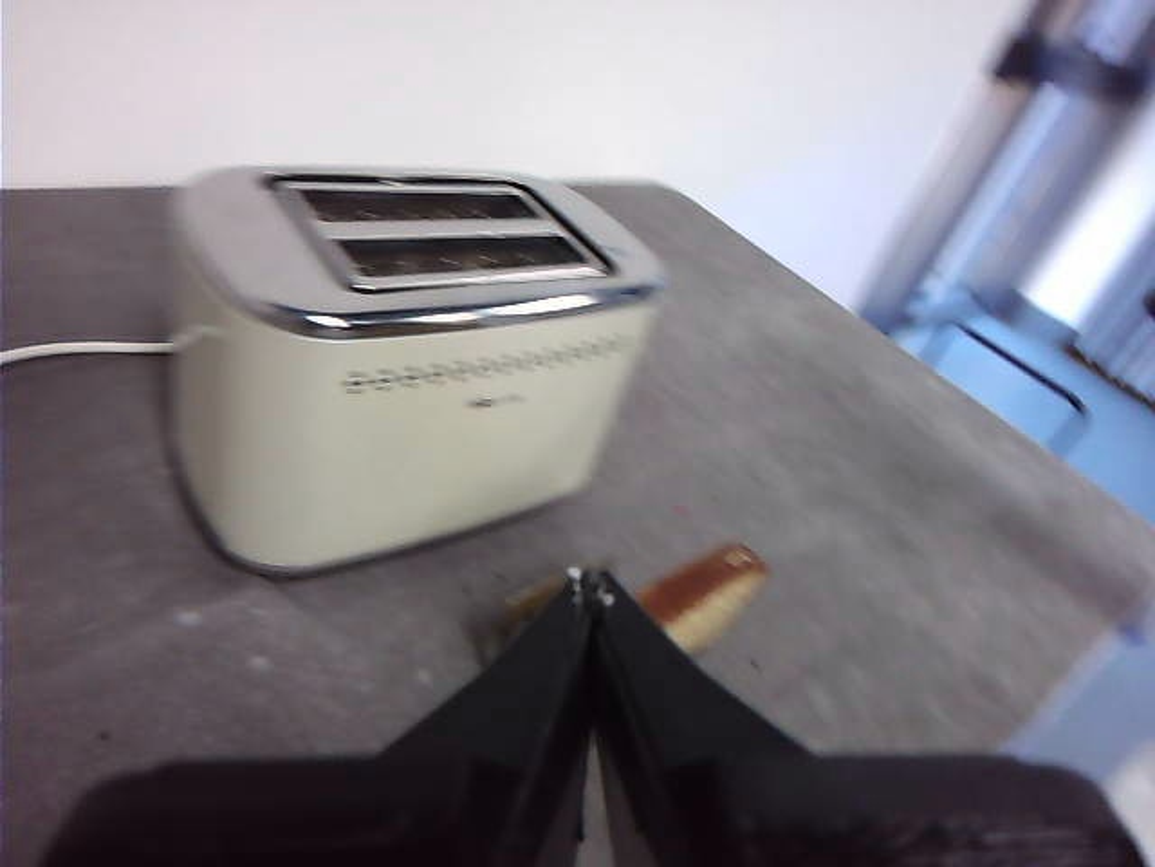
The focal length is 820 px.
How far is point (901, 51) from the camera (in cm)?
130.4
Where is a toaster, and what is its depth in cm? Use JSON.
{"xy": [410, 344], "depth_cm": 36.8}
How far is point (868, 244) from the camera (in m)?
1.654
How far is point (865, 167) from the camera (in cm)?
146.0
